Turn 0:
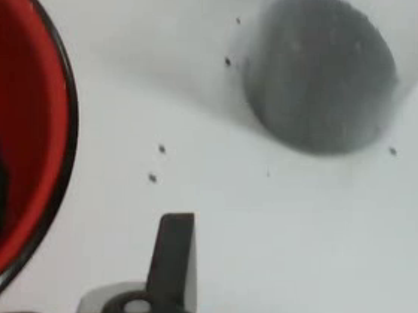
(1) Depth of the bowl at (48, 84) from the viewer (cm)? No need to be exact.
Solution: 28 centimetres
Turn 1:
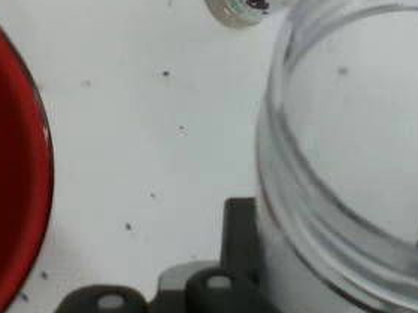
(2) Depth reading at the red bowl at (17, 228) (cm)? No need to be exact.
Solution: 32 centimetres
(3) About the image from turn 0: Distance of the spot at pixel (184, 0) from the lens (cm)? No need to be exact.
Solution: 37 centimetres
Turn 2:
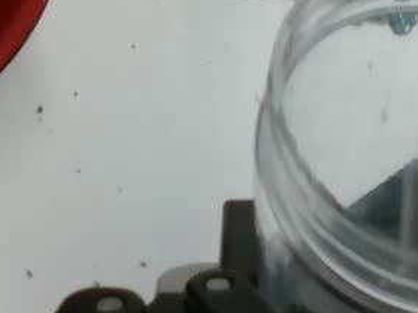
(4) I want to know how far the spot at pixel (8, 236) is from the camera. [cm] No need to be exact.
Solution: 39 centimetres
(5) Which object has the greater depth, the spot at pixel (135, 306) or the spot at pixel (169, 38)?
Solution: The spot at pixel (169, 38)
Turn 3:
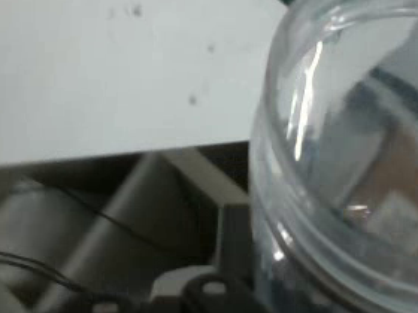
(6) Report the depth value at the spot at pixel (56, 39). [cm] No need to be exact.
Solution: 46 centimetres
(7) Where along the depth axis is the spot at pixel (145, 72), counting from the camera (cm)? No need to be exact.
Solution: 54 centimetres
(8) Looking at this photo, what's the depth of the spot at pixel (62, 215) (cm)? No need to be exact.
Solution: 154 centimetres
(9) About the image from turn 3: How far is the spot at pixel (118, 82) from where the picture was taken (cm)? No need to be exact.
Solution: 53 centimetres
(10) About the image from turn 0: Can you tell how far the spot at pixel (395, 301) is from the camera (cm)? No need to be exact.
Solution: 33 centimetres
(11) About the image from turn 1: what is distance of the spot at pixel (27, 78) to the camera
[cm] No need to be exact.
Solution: 33 centimetres
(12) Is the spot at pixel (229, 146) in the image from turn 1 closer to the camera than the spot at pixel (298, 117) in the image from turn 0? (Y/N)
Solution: N
